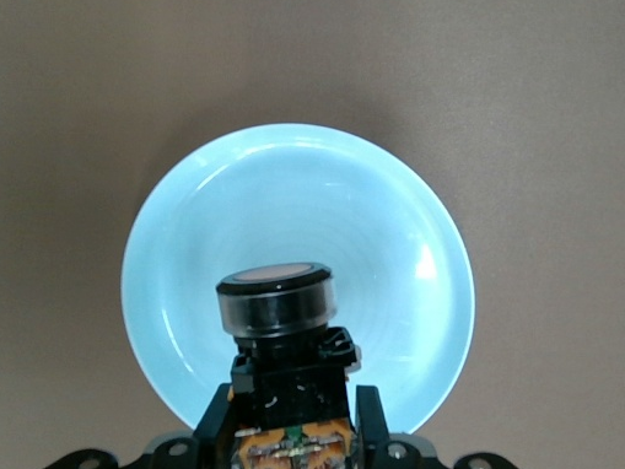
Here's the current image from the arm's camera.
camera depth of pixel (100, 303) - 281mm
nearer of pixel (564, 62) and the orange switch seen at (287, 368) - the orange switch seen at (287, 368)
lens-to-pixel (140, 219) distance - 250mm
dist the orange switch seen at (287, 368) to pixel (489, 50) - 180mm
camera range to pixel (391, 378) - 257mm
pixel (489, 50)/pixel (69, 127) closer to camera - pixel (489, 50)
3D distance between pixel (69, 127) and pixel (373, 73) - 167mm
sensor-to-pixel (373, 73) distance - 236mm
